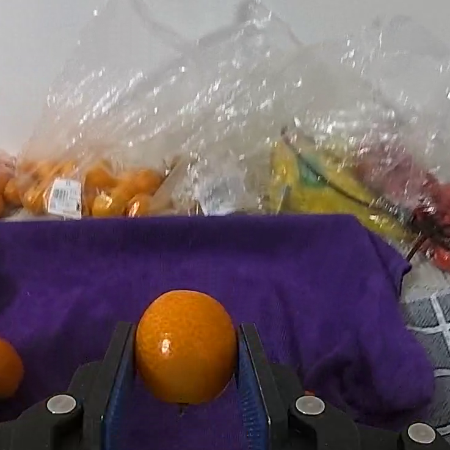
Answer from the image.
**Question:** Please check if the tangerine at <186, 334>'s width goes beyond 0.057 metres. (Y/N)
**Answer:** N.

**Question:** Estimate the true distance between the tangerine at <186, 334> and the purple towel at <315, 281>. (Unit: m) Just the number.
**Answer:** 0.188

**Question:** Where along the depth axis is the purple towel at <315, 281>, counting from the camera in m? Just the number.
**Answer:** 0.264

